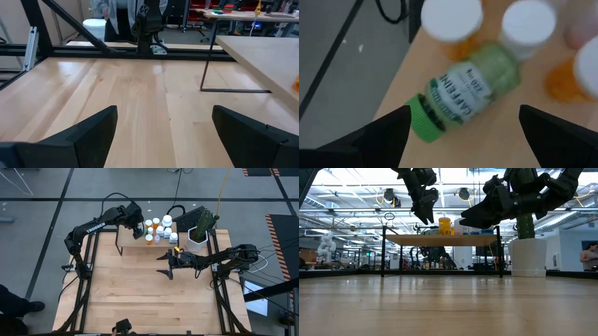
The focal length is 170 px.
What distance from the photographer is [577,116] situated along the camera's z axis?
150 millimetres

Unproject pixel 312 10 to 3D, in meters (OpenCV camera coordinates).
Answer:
(-1.230, -0.667, 1.536)

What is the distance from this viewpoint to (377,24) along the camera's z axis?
1.372 m

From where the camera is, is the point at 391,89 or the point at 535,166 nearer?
the point at 535,166

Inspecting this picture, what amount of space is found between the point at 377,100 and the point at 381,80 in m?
0.157

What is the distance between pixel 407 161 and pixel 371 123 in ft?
0.360

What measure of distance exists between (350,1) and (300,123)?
3.618 feet

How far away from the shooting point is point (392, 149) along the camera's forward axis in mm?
82

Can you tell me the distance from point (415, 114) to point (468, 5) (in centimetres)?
8.7

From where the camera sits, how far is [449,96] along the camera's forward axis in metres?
0.119

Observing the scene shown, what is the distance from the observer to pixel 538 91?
6.26 inches

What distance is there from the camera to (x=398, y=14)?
1.329 meters

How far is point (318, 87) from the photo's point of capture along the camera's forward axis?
139.6cm

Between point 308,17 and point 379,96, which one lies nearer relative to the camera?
point 379,96

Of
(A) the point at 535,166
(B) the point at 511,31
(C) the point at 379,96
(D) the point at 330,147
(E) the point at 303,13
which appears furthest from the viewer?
(E) the point at 303,13

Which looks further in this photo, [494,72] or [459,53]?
[459,53]

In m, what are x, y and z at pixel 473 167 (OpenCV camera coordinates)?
(0.024, 0.079, 0.159)

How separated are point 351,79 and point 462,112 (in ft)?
4.749

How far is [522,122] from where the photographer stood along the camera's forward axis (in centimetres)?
10.4

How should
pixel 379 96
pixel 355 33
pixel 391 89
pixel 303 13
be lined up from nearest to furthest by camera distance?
pixel 391 89
pixel 379 96
pixel 355 33
pixel 303 13

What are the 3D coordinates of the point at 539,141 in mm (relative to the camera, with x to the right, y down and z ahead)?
(47, 30, 86)

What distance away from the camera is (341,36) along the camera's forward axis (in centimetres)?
143.2
